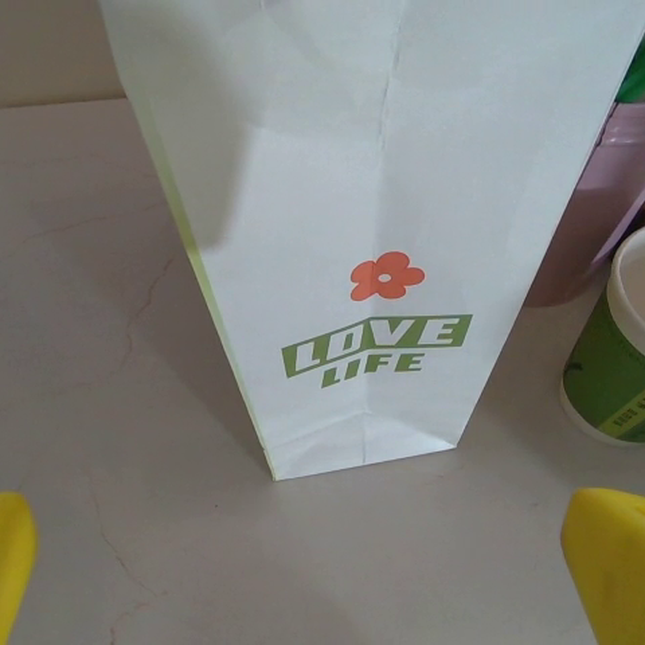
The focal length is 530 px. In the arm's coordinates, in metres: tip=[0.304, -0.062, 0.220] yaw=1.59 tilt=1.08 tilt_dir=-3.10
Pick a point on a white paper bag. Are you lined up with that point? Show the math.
White paper bag: pixel (370, 160)
Spot straight below the gripper: (312, 637)
Gap right in the picture ≈ 0.020 m
Gap up in the picture ≈ 0.086 m
Picture right, in the arm's axes = (cos(yaw), sin(yaw)) = (cos(1.59), sin(1.59)) = (-0.019, 1.000)
Picture up, in the arm's axes = (-sin(yaw), cos(yaw)) = (-1.000, -0.019)
Move = gap right * picture right + gap up * picture up = 0.020 * (-0.019, 1.000) + 0.086 * (-1.000, -0.019) = (-0.086, 0.018) m
Goal = tip + move = (0.304, -0.062) + (-0.086, 0.018) = (0.218, -0.044) m
Distance to move = sqrt((-0.086)^2 + 0.018^2) = 0.088 m
Lined up (within 0.02 m)? 0.088 >= 0.02, so no
